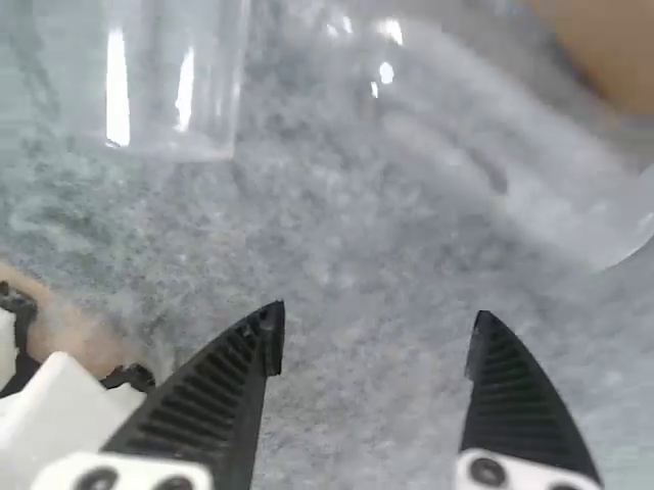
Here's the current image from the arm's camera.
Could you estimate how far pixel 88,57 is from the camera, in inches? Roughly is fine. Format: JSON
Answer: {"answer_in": 5}
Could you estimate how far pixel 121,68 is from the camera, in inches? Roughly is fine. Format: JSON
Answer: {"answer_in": 5}
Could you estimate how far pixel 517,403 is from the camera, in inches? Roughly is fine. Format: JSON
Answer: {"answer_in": 4}
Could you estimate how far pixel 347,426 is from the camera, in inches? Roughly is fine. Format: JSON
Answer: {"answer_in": 8}
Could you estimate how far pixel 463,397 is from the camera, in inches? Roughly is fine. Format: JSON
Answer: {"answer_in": 8}
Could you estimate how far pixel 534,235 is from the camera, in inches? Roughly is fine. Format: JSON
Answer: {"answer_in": 6}
